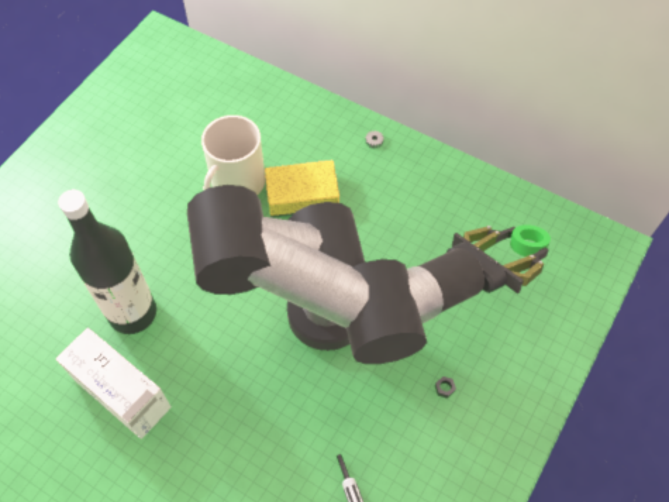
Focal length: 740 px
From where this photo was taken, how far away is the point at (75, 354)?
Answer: Maybe 99.4 cm.
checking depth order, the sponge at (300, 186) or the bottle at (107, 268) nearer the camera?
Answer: The bottle is the nearer one.
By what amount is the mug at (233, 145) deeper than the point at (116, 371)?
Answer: The mug at (233, 145) is 24.4 cm farther back.
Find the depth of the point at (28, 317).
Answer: 110.7 cm.
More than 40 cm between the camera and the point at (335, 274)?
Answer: Yes.
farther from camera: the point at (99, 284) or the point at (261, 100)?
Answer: The point at (261, 100) lies farther out.
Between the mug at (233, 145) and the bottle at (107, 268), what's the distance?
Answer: Roughly 37.2 cm.
